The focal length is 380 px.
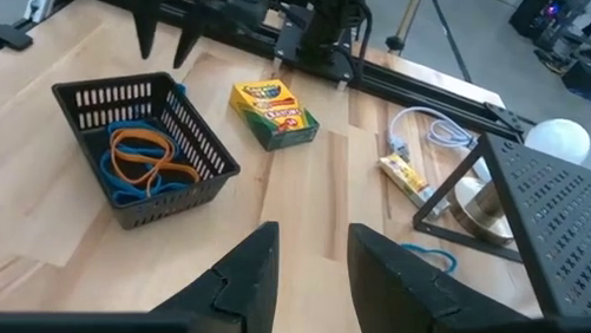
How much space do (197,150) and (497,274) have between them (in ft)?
1.169

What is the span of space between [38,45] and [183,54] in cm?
20.3

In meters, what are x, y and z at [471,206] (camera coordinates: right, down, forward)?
(0.215, 0.049, 0.473)

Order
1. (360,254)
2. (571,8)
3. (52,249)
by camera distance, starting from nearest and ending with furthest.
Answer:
(360,254), (52,249), (571,8)

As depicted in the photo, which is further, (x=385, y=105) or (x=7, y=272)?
(x=385, y=105)

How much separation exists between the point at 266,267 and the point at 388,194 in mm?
409

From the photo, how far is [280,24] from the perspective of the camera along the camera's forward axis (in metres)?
0.679

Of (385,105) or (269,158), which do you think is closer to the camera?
(269,158)

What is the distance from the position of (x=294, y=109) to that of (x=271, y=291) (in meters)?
0.408

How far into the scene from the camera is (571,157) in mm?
395

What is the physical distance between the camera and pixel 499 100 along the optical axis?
2.448ft

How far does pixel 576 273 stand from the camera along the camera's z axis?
0.831 feet

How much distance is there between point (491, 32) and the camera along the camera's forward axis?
13.584 feet

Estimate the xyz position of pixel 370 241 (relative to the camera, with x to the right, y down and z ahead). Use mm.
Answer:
(18, 18, 91)

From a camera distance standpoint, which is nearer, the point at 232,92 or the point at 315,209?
the point at 315,209

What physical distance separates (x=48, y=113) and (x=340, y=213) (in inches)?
12.62

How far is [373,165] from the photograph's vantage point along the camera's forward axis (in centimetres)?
49.7

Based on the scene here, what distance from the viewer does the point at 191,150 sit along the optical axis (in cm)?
38.7

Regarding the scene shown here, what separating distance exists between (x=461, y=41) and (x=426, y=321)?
4.023 metres

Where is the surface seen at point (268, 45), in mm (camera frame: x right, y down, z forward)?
(-42, -187, 592)

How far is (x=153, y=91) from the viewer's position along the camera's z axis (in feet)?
1.312

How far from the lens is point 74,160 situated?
1.164 ft

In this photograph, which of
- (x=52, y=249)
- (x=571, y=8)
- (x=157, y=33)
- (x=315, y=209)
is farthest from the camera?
(x=571, y=8)
